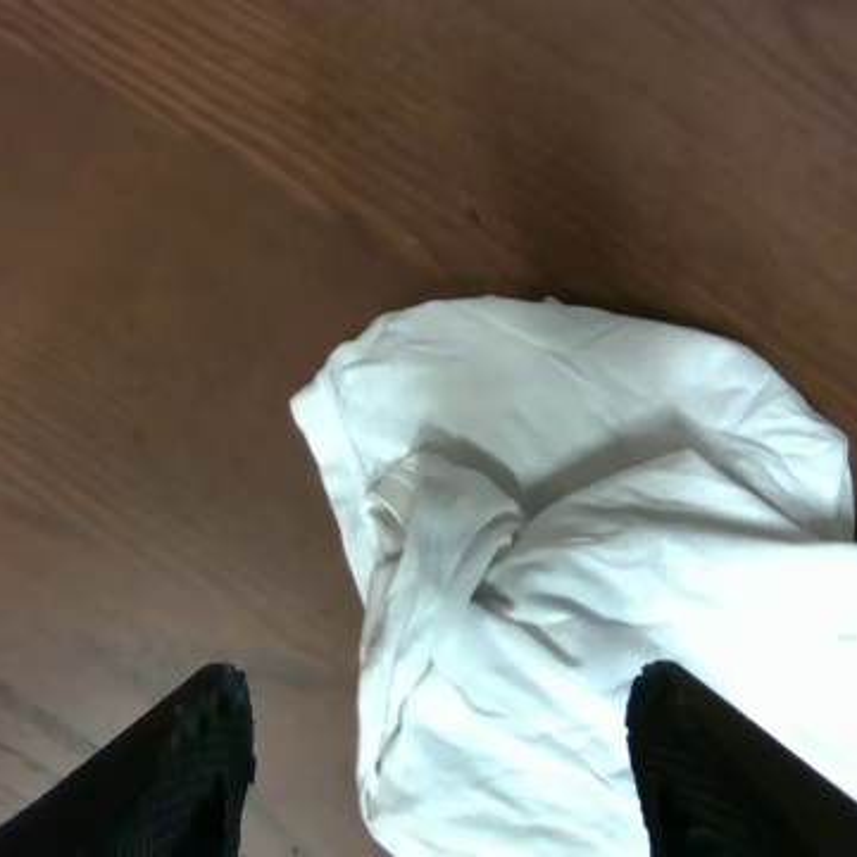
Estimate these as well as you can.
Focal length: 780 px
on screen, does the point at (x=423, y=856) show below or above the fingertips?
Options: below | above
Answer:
below
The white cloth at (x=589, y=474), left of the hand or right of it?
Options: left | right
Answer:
right
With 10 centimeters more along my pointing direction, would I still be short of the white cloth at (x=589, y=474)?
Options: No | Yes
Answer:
Yes
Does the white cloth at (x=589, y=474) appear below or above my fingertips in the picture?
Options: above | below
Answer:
above
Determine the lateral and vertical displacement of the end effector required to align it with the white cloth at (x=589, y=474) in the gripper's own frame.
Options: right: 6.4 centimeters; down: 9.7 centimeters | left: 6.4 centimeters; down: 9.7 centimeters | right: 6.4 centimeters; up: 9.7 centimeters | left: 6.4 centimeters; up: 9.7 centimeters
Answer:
right: 6.4 centimeters; down: 9.7 centimeters
